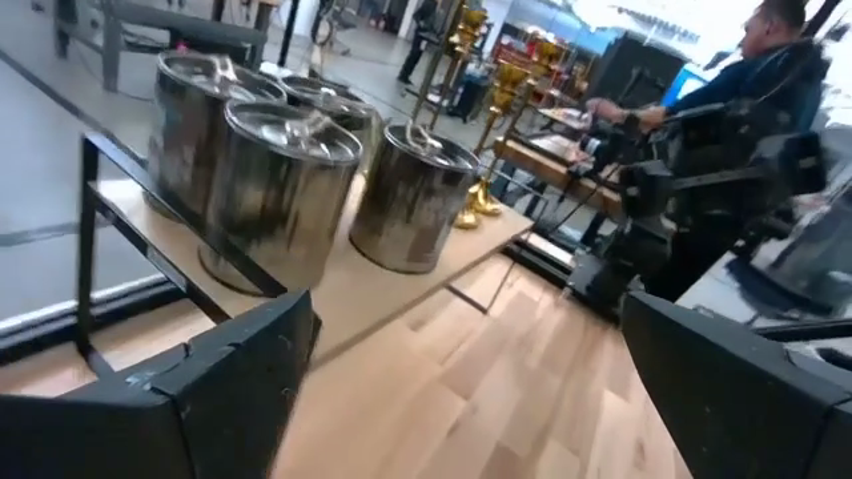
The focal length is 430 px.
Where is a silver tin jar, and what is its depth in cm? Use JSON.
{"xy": [200, 95], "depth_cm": 24.2}
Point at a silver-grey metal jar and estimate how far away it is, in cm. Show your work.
Position in the image: (421, 177)
Edges: (366, 185), (454, 217)
Apparent span = sqrt((454 - 366)**2 + (217 - 185)**2) = 94 px
Actual span ~ 7.2 cm
Distance from the camera = focal length * actual span / apparent span = 430 * 7.2 / 94 = 32.9 cm
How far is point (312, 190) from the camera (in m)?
0.236
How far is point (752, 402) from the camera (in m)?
0.068
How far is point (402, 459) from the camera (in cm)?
37.1
